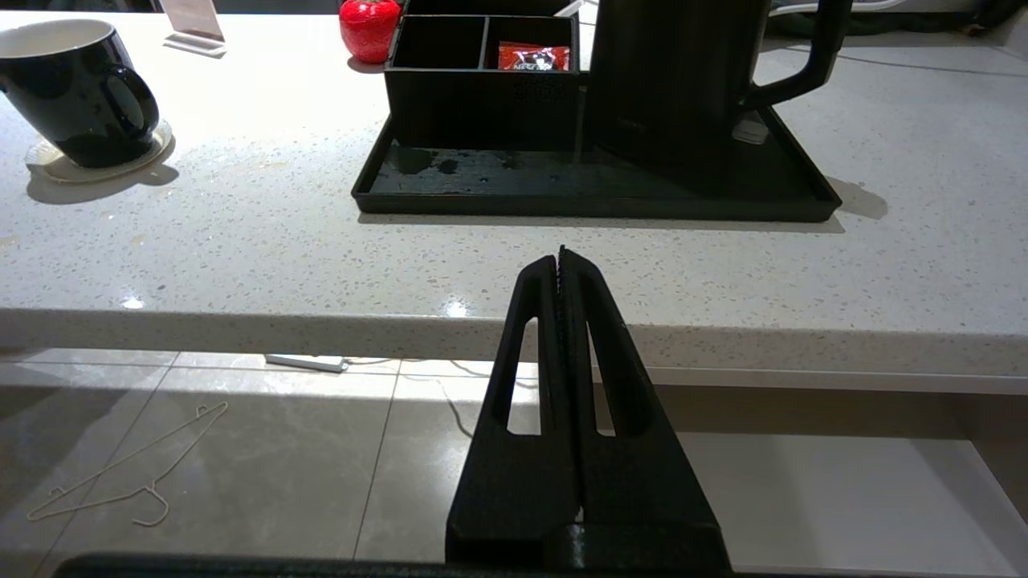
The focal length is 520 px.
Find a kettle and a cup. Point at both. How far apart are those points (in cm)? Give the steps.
Kettle: at (672, 93), depth ~ 38.3 cm
Cup: at (73, 87), depth ~ 37.6 cm
Difference across the image ~ 44.0 cm
Depth difference = 38.3 - 37.6 = 0.7 cm
Straight-line distance = sqrt(difference across the image**2 + depth difference**2) = sqrt(44.0**2 + 0.7**2) = 44.0 cm
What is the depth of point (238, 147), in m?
0.45
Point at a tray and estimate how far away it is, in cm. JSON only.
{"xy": [430, 181], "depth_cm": 39.1}
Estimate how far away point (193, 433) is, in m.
1.11
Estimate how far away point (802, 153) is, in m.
0.40
